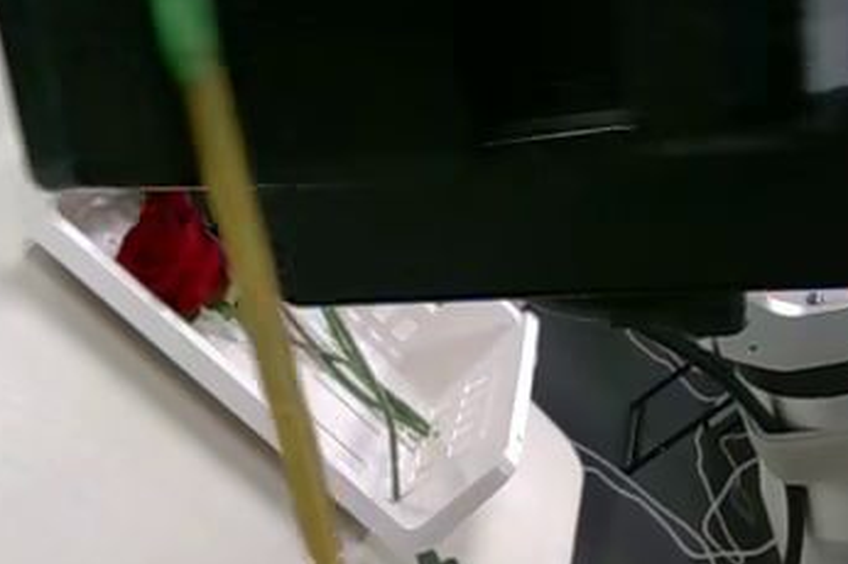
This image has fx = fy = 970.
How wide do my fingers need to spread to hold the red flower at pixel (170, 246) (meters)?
0.074
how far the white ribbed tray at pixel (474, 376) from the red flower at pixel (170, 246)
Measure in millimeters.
310
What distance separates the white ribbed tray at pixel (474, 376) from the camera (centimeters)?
84.0
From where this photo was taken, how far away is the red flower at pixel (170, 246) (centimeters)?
63.1
